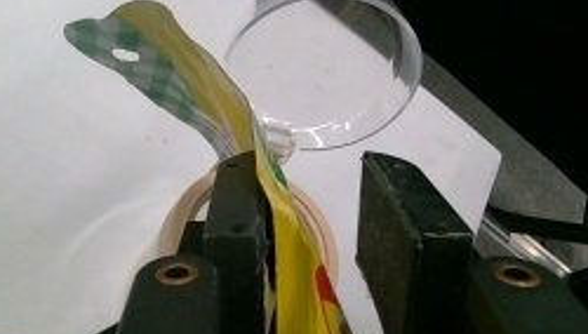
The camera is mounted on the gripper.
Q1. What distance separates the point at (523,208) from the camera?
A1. 153.1 cm

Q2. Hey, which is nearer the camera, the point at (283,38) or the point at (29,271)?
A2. the point at (283,38)

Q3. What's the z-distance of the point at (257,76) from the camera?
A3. 21.7 cm

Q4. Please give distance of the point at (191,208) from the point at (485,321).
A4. 16.2 cm

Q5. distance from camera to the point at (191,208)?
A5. 21.6 cm

